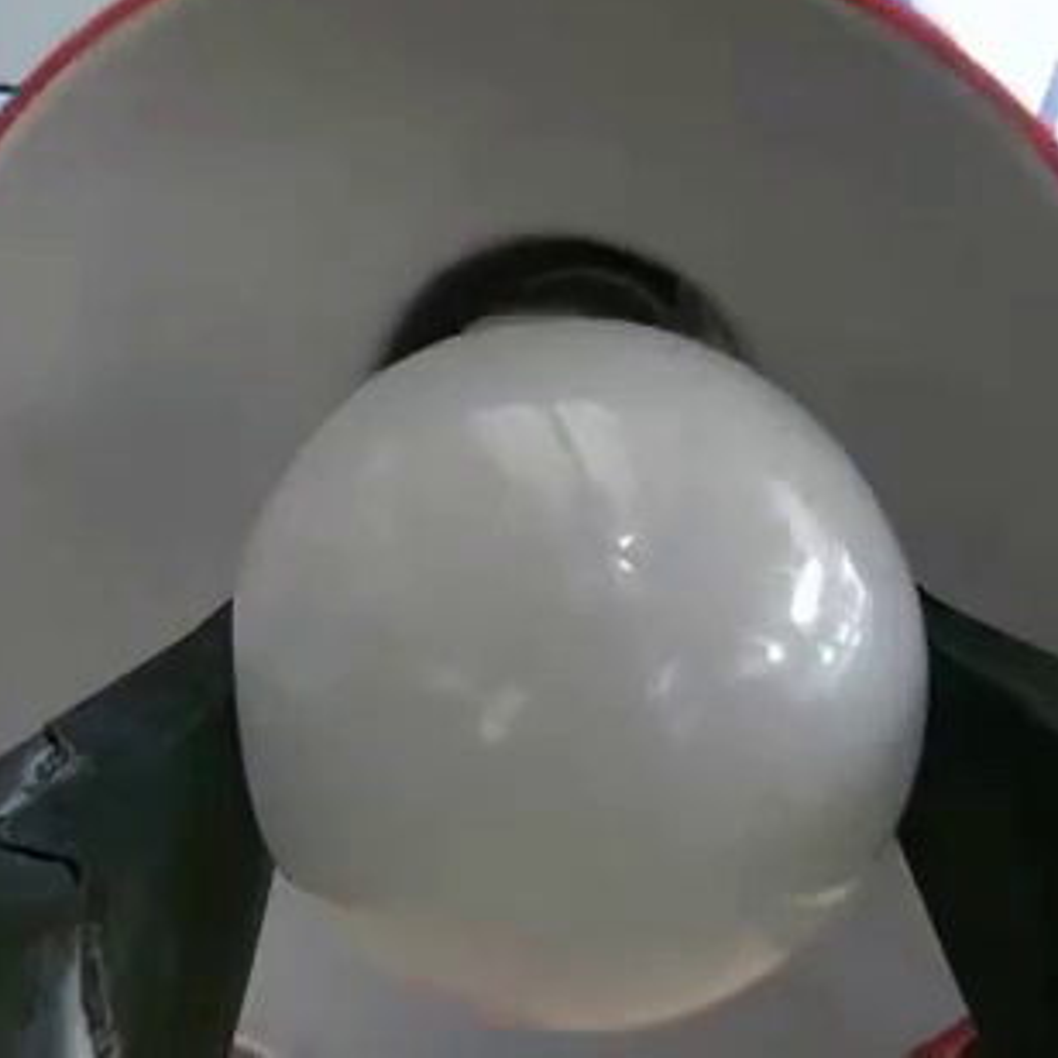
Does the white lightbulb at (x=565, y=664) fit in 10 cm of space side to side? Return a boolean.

True

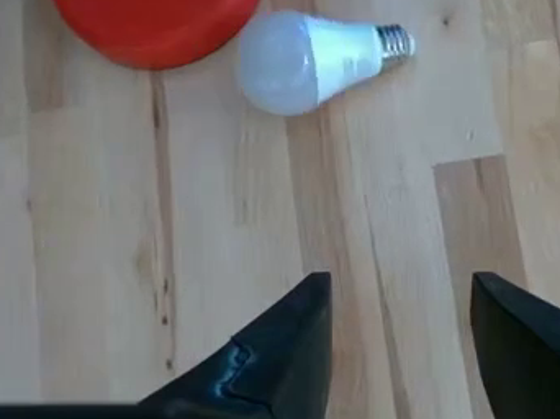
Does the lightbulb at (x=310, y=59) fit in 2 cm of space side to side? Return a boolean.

False

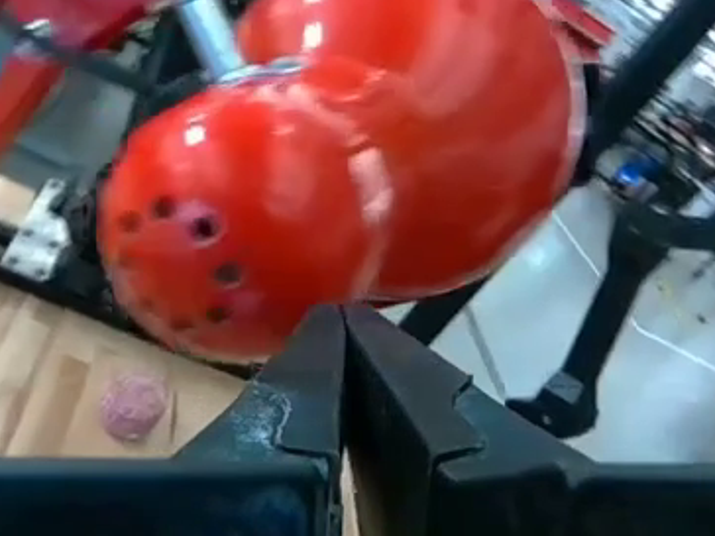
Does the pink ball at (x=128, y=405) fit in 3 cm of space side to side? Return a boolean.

False

